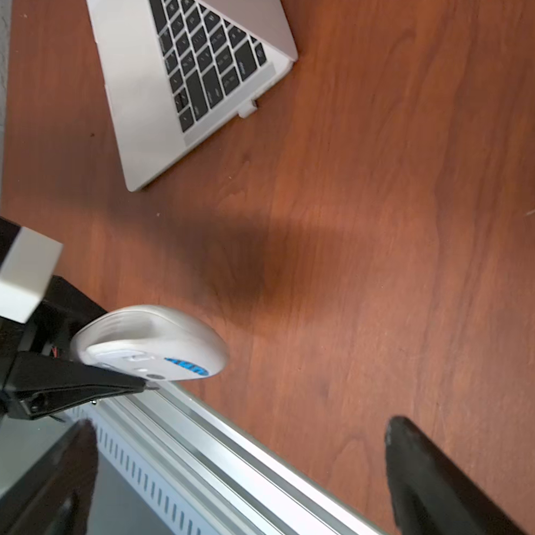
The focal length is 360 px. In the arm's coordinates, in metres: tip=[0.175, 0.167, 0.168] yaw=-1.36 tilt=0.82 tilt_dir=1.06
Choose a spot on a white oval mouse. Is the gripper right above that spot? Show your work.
White oval mouse: at (152, 342)
Spot straight below the gripper: (415, 335)
Offset right in the picture ≈ -0.125 m
Offset up in the picture ≈ -0.005 m
Picture right, in the arm's axes = (cos(yaw), sin(yaw)) = (cos(-1.36), sin(-1.36)) = (0.209, -0.978)
Picture up, in the arm's axes = (-sin(yaw), cos(yaw)) = (0.978, 0.209)
Move = offset right · picture right + offset up · picture up = -0.125 · (0.209, -0.978) + (-0.005) · (0.978, 0.209) = (-0.031, 0.121) m
Goal = tip + move = (0.175, 0.167) + (-0.031, 0.121) = (0.144, 0.288) m
Length of the move = √((-0.031)² + 0.121²) = 0.125 m
Lined up (within 0.02 m)? 0.125 ≥ 0.02, so no
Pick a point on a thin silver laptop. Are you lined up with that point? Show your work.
Thin silver laptop: at (195, 45)
Spot straight below the gripper: (415, 335)
Offset right in the picture ≈ -0.178 m
Offset up in the picture ≈ 0.218 m
Picture right, in the arm's axes = (cos(yaw), sin(yaw)) = (cos(-1.36), sin(-1.36)) = (0.209, -0.978)
Picture up, in the arm's axes = (-sin(yaw), cos(yaw)) = (0.978, 0.209)
Move = offset right · picture right + offset up · picture up = -0.178 · (0.209, -0.978) + 0.218 · (0.978, 0.209) = (0.176, 0.220) m
Goal = tip + move = (0.175, 0.167) + (0.176, 0.220) = (0.351, 0.387) m
Length of the move = √(0.176² + 0.220²) = 0.282 m
Lined up (within 0.02 m)? 0.282 ≥ 0.02, so no
